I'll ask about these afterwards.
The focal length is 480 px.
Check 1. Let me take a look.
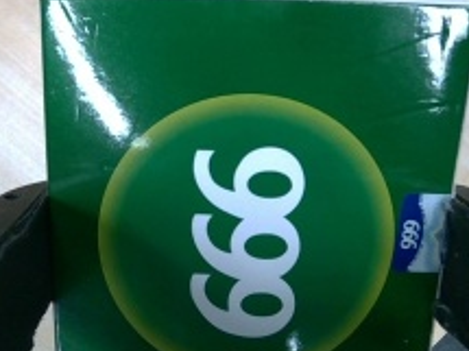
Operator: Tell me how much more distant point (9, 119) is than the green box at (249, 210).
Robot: 13.7 centimeters
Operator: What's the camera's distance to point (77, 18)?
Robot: 7.9 centimeters
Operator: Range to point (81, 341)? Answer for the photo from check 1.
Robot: 9.2 centimeters
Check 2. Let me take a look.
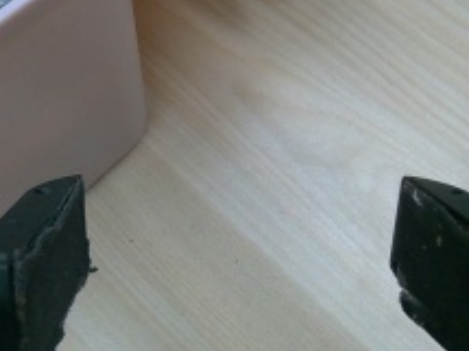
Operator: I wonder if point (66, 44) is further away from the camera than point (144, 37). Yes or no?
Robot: No
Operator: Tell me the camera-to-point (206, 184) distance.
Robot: 22.1 centimeters
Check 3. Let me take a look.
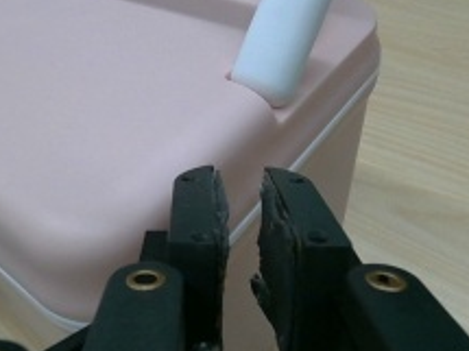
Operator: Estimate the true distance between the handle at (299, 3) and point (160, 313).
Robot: 9.6 centimeters
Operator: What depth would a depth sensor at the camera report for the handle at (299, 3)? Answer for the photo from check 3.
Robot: 12.8 centimeters
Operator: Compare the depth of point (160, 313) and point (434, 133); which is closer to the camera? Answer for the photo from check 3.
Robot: Point (160, 313)
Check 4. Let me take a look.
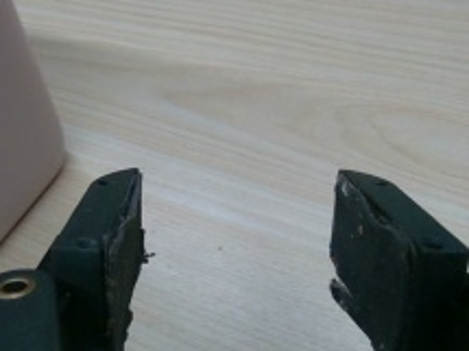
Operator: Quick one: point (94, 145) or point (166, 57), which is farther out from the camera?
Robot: Point (166, 57)
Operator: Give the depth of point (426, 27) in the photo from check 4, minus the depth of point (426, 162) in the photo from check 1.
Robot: 15.4 centimeters
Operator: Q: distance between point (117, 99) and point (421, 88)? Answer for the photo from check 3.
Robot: 32.2 centimeters
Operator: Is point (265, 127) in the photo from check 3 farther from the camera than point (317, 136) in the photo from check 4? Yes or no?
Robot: No
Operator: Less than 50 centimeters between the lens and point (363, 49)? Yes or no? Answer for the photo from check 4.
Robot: Yes
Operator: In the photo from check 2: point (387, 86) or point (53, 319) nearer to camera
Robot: Point (53, 319)
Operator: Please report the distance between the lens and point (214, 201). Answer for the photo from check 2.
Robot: 21.8 centimeters
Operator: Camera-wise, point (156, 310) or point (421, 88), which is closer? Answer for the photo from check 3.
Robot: Point (156, 310)
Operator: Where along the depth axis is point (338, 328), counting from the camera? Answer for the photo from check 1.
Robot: 9.0 centimeters
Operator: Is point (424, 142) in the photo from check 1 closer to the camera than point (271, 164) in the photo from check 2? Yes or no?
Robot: Yes
